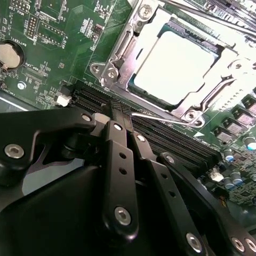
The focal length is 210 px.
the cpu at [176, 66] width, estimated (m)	0.043
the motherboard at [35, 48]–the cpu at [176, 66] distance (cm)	10.4
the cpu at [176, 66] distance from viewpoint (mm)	142
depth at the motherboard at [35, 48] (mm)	162
